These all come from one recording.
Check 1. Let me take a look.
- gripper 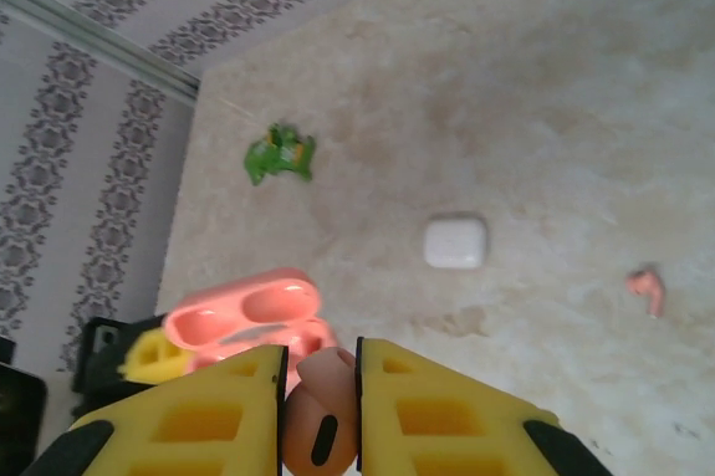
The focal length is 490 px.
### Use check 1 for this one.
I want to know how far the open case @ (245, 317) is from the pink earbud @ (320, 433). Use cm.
In the real scene, the open case @ (245, 317) and the pink earbud @ (320, 433) are separated by 10.5 cm, point to point.

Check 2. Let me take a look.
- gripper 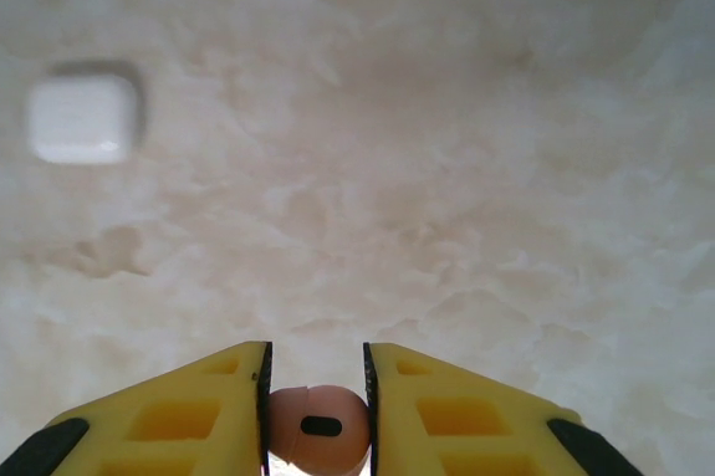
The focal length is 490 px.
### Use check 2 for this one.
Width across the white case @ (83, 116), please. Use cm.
A grasp on the white case @ (83, 116) requires a jaw opening of about 5.7 cm.

